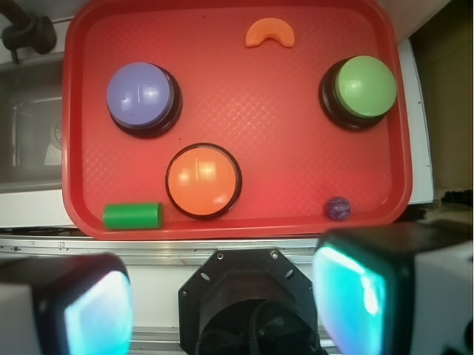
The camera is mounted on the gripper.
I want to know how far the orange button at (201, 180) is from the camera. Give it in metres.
about 0.256 m
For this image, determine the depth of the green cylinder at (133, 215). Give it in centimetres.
about 26.7 cm
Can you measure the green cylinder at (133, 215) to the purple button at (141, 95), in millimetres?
about 129 mm
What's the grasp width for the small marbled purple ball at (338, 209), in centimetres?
about 2.7 cm
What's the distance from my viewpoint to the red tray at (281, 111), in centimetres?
about 29.3 cm
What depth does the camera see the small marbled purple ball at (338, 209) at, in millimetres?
about 266 mm
